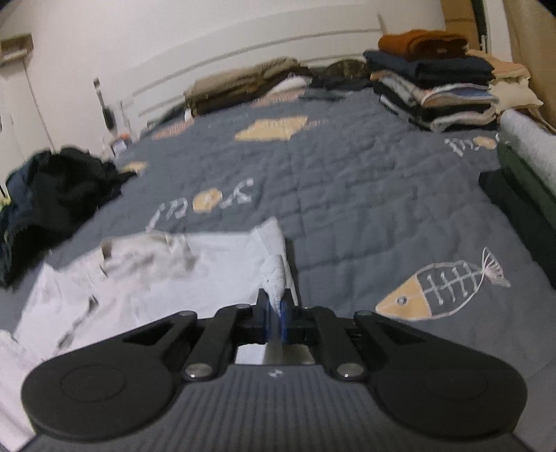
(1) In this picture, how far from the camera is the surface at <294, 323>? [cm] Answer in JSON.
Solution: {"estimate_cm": 9.4}
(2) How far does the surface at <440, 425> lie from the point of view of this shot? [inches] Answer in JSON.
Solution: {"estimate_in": 1.3}
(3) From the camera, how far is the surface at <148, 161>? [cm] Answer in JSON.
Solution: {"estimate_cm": 83.2}
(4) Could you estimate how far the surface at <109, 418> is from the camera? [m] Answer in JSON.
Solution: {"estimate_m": 0.034}
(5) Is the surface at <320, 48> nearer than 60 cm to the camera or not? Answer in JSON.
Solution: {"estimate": false}
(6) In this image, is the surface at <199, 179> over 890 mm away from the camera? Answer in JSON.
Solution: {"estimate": false}
